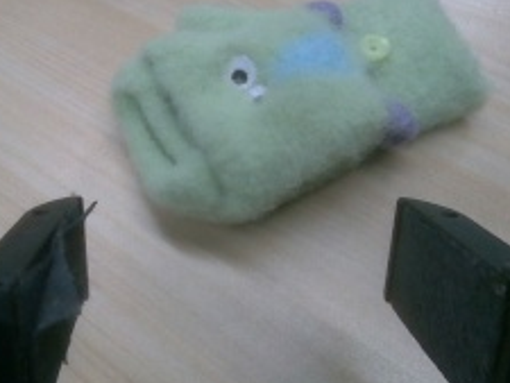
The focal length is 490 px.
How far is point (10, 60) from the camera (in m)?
0.193
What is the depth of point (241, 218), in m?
0.130
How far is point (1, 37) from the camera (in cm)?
20.0
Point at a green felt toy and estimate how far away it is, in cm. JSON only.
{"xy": [264, 96], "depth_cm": 13.5}
